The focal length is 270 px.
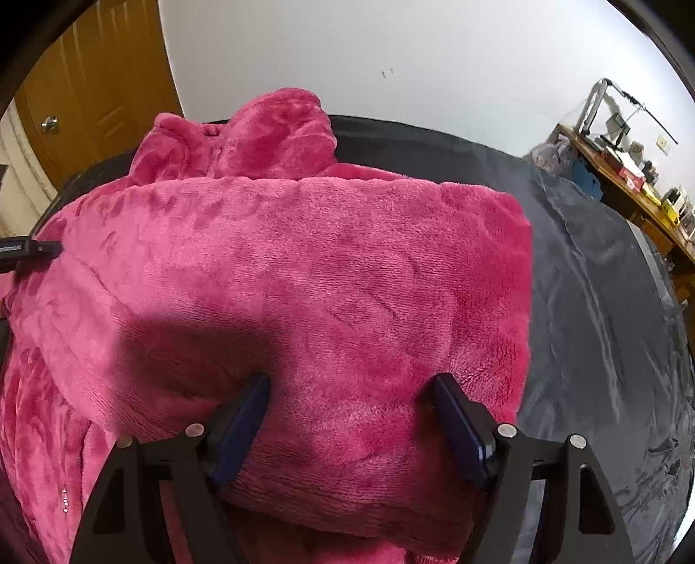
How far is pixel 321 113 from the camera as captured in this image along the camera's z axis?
0.612ft

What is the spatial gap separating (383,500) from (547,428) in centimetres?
10.0

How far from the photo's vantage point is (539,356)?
0.13 m

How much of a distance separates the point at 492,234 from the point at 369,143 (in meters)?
0.17

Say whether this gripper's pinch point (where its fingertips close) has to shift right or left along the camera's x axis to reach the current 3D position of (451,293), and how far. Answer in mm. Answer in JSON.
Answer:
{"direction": "right", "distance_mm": 42}

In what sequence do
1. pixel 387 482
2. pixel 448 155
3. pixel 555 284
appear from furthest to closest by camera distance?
pixel 448 155, pixel 555 284, pixel 387 482

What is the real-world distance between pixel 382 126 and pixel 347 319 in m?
0.24

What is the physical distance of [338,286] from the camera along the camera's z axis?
0.371 feet

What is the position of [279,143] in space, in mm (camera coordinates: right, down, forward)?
(-51, -114, 163)

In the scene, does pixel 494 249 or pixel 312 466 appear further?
pixel 494 249

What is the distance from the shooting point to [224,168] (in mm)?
149

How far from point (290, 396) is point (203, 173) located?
0.593ft

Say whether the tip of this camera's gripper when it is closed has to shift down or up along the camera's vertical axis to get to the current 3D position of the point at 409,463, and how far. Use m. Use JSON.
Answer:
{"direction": "down", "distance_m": 0.026}

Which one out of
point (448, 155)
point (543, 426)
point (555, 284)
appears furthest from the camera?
point (448, 155)

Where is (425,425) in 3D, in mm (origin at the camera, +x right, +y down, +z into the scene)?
(30, 49, 96)

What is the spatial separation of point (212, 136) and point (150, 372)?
0.20 meters

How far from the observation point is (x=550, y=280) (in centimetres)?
15.4

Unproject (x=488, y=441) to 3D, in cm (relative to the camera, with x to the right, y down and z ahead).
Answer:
(4.1, 4.2, 6.5)

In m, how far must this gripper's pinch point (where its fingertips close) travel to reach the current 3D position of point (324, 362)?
0.03

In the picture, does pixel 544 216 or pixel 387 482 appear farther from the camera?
pixel 544 216

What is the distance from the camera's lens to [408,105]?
1027 mm

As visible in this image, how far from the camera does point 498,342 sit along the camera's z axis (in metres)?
0.10

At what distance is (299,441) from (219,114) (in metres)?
1.73

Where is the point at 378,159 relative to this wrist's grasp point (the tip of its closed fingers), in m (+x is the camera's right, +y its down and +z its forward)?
(0.022, -0.160, 0.078)

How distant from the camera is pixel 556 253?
0.550ft

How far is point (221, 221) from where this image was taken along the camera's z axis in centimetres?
12.3
